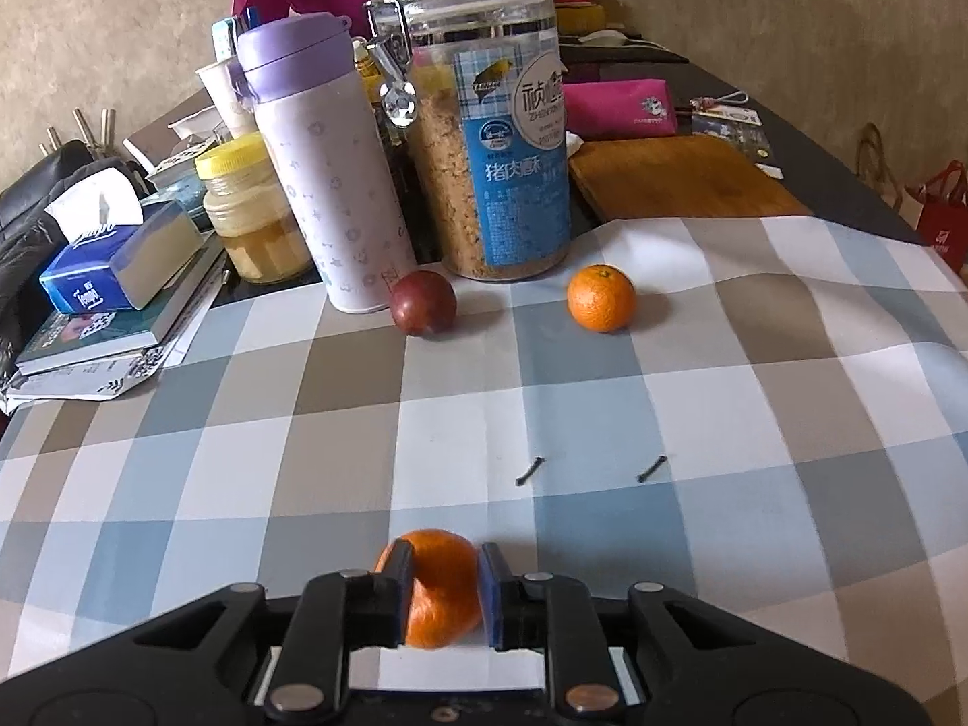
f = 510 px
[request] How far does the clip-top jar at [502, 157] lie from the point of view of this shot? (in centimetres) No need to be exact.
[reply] 23 centimetres
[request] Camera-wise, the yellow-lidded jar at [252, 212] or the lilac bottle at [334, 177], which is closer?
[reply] the lilac bottle
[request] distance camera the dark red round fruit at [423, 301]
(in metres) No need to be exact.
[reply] 0.27 metres
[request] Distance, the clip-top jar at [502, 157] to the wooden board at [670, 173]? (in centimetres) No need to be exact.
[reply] 19 centimetres
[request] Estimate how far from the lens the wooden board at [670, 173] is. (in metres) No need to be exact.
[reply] 0.33 metres
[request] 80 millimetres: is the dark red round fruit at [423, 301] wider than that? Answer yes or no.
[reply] no
